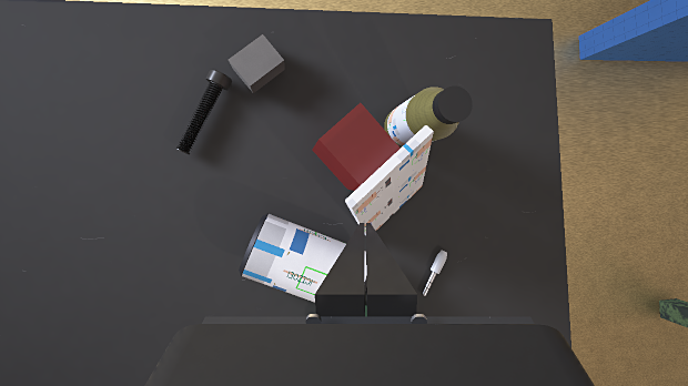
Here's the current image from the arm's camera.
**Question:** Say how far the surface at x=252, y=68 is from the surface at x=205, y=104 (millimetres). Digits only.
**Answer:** 63

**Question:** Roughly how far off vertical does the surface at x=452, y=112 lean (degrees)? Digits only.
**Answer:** 90

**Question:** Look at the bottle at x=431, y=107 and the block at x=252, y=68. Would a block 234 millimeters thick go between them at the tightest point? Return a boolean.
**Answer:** False

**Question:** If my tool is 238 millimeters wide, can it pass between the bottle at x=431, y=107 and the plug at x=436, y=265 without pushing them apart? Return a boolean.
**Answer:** False

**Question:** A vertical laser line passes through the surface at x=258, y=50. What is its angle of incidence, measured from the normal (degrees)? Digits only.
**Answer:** 0

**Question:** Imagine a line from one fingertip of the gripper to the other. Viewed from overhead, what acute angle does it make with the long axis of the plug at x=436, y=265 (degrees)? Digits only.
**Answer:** 61

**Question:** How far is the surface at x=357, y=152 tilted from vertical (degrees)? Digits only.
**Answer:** 90

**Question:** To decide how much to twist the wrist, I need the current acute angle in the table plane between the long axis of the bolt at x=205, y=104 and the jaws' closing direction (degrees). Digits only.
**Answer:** 65

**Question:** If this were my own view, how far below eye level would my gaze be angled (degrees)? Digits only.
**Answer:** 82

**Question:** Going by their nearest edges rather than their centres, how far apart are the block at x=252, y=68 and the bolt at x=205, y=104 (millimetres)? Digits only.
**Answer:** 9

